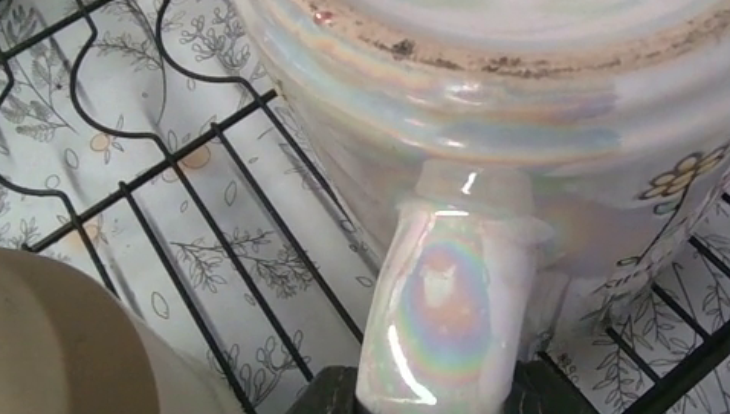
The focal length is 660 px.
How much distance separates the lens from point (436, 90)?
0.269 ft

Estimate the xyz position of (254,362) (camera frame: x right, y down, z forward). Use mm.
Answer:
(-34, 48, 212)

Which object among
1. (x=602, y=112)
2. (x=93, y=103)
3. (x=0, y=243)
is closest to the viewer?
(x=602, y=112)

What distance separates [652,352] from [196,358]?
0.461 ft

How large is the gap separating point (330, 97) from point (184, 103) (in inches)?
7.46

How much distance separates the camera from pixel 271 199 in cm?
23.7

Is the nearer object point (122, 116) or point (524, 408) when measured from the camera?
point (524, 408)

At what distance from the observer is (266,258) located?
0.23 meters

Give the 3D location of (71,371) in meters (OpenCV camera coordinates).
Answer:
(-0.046, 0.026, 0.110)

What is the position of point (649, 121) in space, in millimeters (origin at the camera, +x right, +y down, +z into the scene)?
(36, -11, 79)

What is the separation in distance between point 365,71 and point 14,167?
0.23 metres

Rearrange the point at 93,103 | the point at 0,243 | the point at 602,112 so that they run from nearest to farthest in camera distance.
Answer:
the point at 602,112, the point at 0,243, the point at 93,103

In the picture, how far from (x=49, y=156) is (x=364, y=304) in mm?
144

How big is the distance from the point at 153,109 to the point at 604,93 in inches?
8.73

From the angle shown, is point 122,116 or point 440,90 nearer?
point 440,90

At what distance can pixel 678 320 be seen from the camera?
18.9 cm

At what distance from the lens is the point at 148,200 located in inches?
9.74

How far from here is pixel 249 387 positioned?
20.9cm

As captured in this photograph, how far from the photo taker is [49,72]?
0.939 feet

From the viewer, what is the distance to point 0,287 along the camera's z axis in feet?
0.39

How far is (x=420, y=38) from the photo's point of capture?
84mm

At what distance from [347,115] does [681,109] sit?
4.3cm

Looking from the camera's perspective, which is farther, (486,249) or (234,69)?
(234,69)
